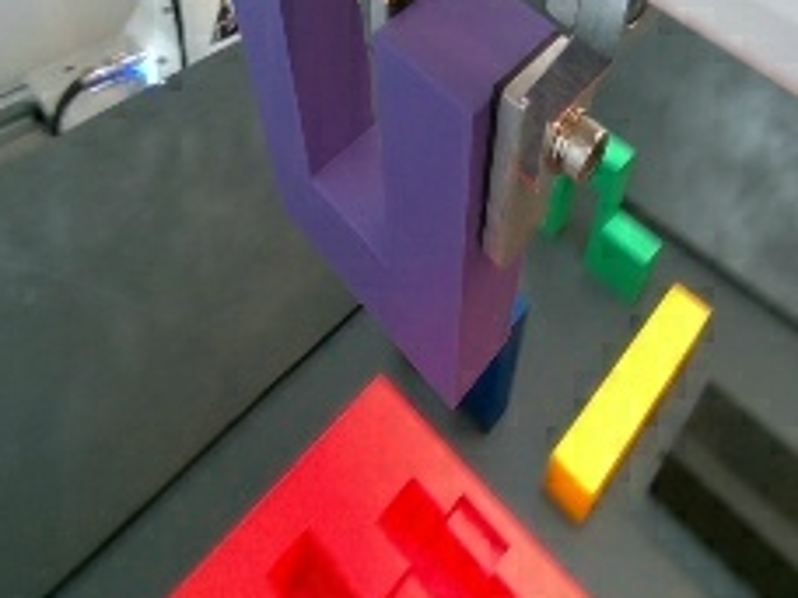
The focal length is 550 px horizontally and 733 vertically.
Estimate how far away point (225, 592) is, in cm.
33.4
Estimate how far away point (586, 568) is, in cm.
40.8
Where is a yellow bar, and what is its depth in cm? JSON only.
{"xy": [582, 466], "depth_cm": 41.0}
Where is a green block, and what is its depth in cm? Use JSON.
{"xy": [621, 253], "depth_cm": 53.8}
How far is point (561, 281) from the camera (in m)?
0.567
